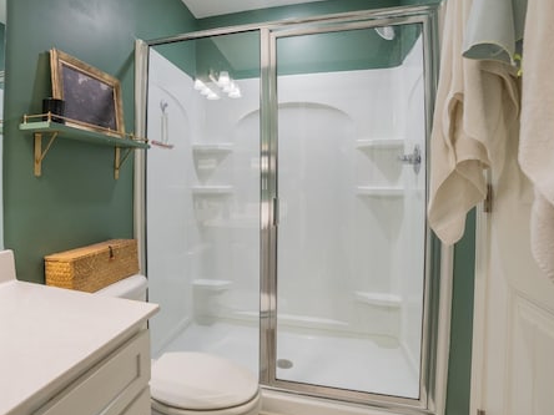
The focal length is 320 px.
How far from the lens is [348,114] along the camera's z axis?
2.31 m

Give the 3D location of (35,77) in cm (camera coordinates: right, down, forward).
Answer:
(-88, -48, 102)

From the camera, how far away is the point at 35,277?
1097 mm

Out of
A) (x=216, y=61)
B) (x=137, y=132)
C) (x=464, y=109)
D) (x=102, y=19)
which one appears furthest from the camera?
(x=216, y=61)

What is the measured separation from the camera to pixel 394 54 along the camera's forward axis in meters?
2.10

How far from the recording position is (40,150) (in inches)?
41.6

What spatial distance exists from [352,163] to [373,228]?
1.54ft

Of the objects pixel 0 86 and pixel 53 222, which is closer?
pixel 0 86

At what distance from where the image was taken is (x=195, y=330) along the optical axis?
2.32 metres

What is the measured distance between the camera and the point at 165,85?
1.97 meters

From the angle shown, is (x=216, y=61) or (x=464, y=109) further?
(x=216, y=61)

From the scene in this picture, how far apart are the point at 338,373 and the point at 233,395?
0.96 meters

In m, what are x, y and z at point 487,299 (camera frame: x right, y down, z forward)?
(0.67, 0.29, 1.19)

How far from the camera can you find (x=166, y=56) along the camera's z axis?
187 cm

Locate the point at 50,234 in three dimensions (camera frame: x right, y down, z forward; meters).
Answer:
(-0.90, 0.11, 1.15)

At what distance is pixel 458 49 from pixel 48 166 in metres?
1.42

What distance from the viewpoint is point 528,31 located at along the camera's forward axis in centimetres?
63

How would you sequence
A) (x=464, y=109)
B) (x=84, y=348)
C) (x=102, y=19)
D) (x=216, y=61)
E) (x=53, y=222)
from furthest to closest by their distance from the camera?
(x=216, y=61), (x=102, y=19), (x=53, y=222), (x=464, y=109), (x=84, y=348)

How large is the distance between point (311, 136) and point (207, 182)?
32.7 inches

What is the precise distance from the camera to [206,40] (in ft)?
6.44

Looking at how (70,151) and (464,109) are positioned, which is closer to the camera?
(464,109)

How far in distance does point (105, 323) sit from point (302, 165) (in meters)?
1.79

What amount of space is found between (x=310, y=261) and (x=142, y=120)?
1.51 meters
